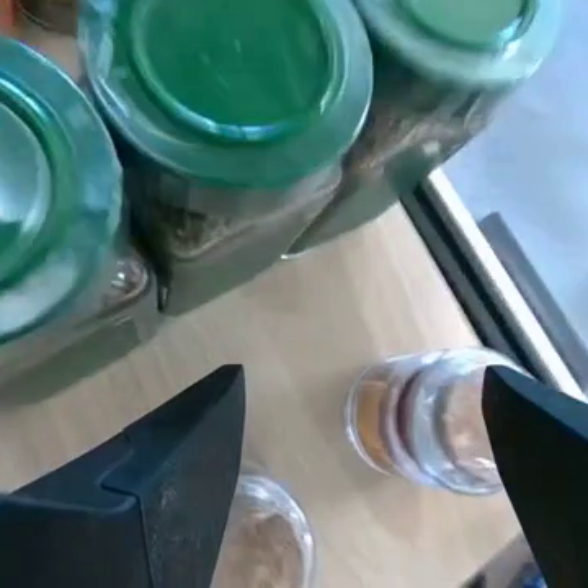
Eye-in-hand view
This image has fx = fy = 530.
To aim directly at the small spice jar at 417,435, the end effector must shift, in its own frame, down.
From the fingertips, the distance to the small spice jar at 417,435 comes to 1.5 inches.
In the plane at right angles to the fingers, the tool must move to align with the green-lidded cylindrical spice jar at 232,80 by 0.9 inches to the left and 2.3 inches up.
